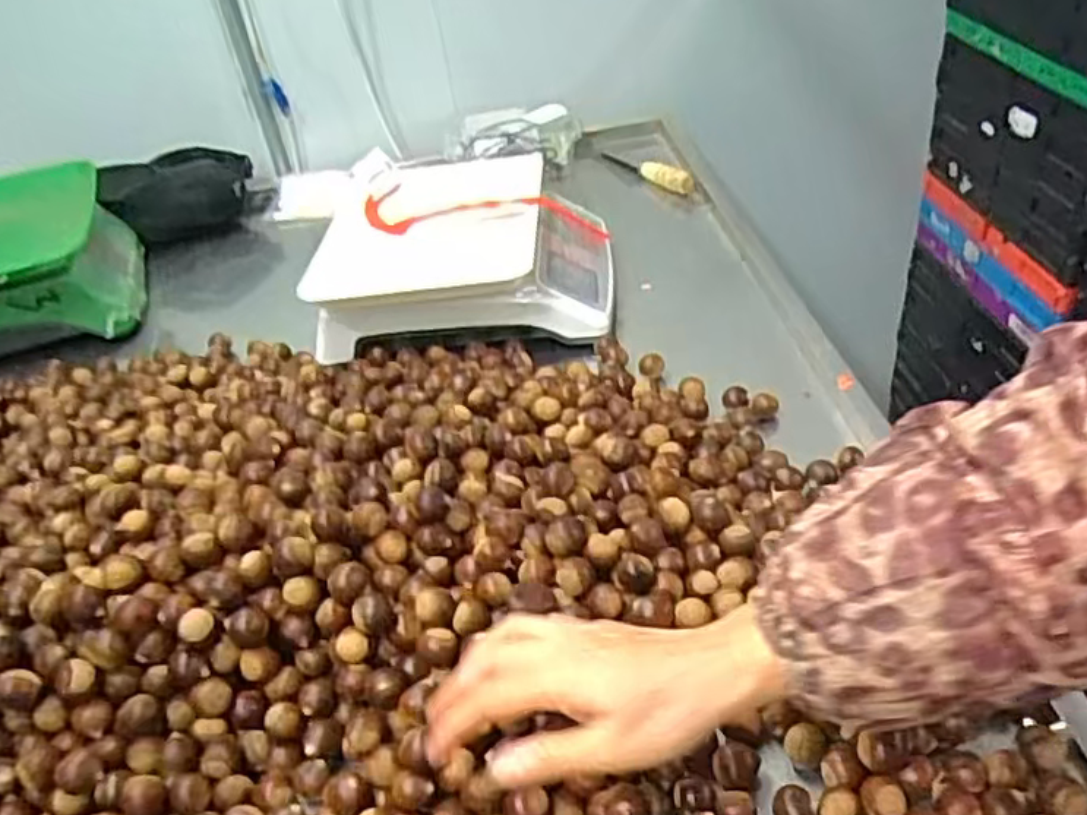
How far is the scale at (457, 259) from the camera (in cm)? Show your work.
Opposite edges: (296, 287), (612, 259)
Actual size ≈ 32.1 cm
Size in the image = √((612 - 296)² + (287 - 259)²) = 317 px
Focal length ≈ 880 px
Depth = focal length × actual size / size in the image = 880 × 32.1 / 317 = 89.1 cm
